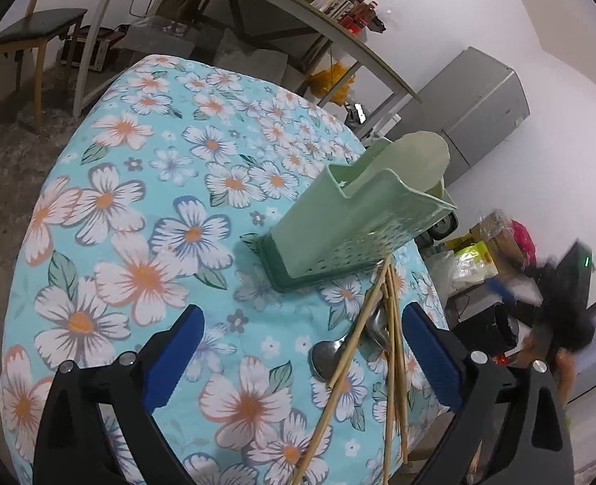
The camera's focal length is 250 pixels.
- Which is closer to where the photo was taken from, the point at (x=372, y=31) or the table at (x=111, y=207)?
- The table at (x=111, y=207).
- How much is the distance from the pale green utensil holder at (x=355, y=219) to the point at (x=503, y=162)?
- That's roughly 247.3 cm.
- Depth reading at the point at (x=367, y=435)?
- It's 17.8 cm away.
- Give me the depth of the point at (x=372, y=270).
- Estimated at 32.9 cm.
